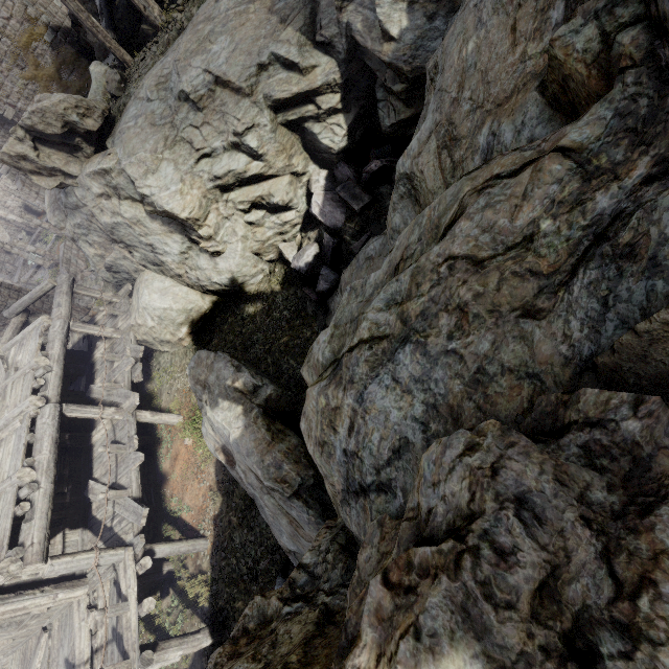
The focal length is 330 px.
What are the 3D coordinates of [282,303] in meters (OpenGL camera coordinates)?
(-1.84, 1.09, -11.87)

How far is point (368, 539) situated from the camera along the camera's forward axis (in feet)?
7.03

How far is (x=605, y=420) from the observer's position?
4.02ft

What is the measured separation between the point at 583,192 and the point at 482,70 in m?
2.92

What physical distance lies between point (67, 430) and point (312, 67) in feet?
47.7

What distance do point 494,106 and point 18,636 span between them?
57.2 ft

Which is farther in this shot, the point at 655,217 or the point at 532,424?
the point at 655,217

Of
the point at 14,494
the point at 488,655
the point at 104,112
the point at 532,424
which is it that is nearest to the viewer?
the point at 488,655

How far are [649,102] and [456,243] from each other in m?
1.36

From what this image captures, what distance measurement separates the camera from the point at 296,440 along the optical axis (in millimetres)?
7043

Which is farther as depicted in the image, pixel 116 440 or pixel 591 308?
pixel 116 440

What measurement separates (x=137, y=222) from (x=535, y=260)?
13.4 meters

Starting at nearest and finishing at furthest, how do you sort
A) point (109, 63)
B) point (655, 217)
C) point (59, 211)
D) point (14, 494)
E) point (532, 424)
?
point (532, 424) < point (655, 217) < point (14, 494) < point (59, 211) < point (109, 63)

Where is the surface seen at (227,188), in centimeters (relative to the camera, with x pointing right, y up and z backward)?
(-342, 466, -1068)

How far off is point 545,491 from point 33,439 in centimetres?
1292

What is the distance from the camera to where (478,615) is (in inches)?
41.5

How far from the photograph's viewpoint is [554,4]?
128 inches

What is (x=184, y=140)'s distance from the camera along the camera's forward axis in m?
10.2

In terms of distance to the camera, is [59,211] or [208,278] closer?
[208,278]

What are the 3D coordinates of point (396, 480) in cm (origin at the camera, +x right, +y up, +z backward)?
(44, -102, -235)

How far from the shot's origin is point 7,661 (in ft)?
35.4

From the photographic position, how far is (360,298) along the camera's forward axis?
362cm

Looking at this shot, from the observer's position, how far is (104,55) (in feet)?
62.2
